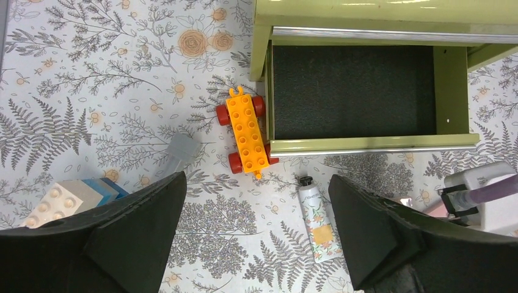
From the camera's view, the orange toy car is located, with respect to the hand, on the left.
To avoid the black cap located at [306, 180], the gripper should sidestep left.
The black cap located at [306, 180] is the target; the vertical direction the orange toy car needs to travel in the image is down.
